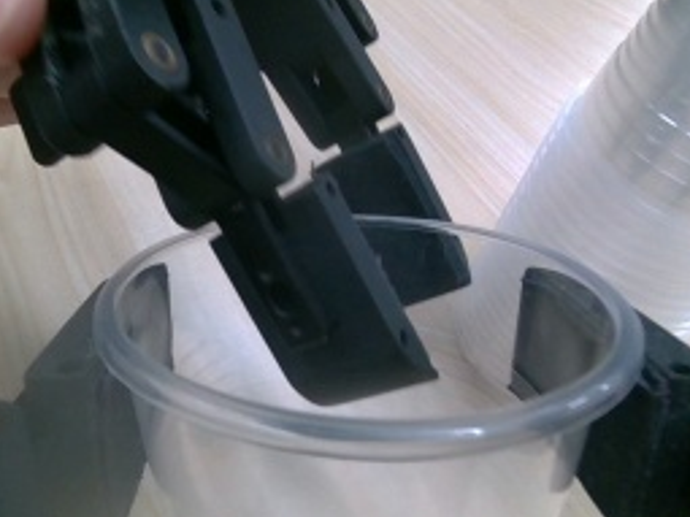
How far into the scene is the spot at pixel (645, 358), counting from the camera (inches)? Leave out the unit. 3.0
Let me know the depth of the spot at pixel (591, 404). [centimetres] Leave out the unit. 6.8
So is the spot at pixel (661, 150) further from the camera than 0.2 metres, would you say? No
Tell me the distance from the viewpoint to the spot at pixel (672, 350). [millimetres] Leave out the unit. 78
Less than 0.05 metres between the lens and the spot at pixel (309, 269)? No
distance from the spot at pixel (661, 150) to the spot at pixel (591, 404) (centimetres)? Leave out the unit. 10.3
